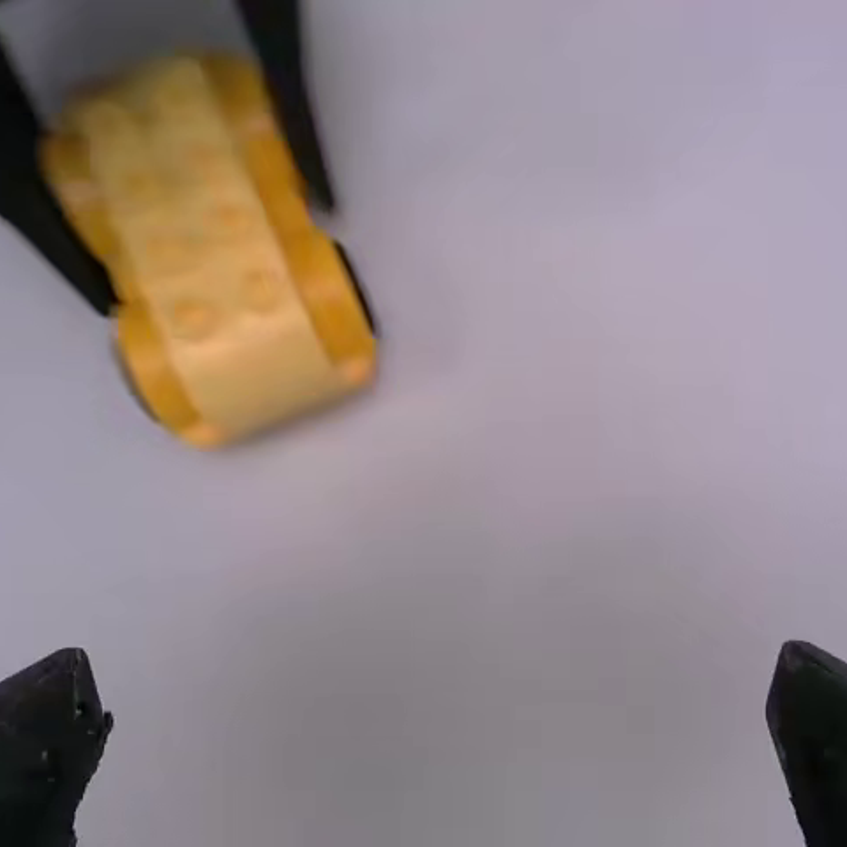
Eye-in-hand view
Prompt: How far am I from the curved yellow block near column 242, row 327, measured at the fingertips (cm)? Just the number.
Response: 9.1

